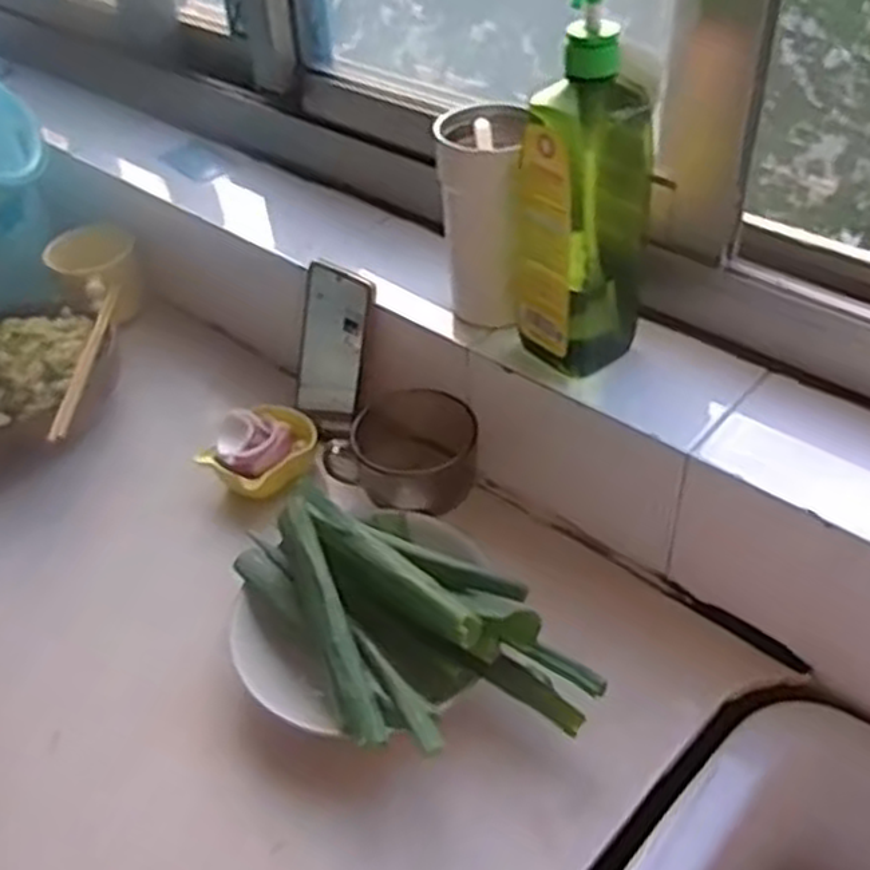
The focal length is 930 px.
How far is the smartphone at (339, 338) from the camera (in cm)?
83.8
